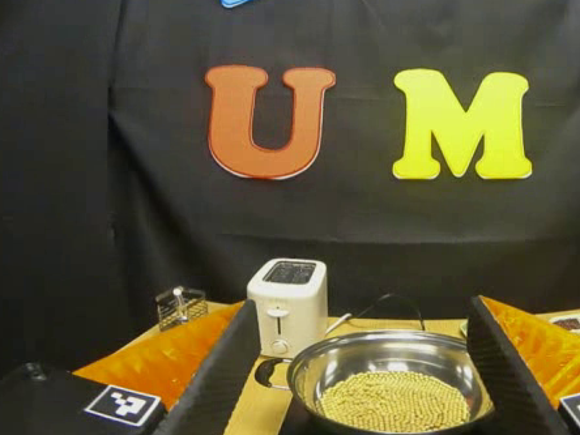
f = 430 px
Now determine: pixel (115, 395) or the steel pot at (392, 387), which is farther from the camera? I'd go with the steel pot at (392, 387).
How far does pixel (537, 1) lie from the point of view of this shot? 30.0 inches from the camera.
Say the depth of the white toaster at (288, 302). 25.7 inches.
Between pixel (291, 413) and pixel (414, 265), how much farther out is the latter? Pixel (414, 265) is 17.2 inches farther back.
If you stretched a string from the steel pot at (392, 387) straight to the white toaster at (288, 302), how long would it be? It comes to 8.9 inches.
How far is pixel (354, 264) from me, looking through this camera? The depth is 36.9 inches.
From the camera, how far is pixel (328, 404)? Roughly 18.6 inches.
